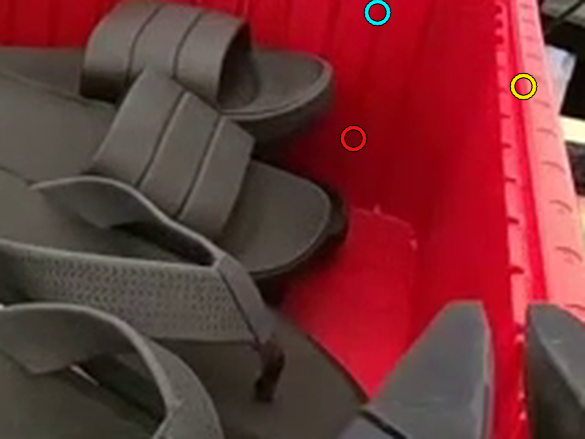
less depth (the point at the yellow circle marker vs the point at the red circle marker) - The point at the yellow circle marker.
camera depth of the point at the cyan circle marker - 605mm.
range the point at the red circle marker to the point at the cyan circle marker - 96mm.
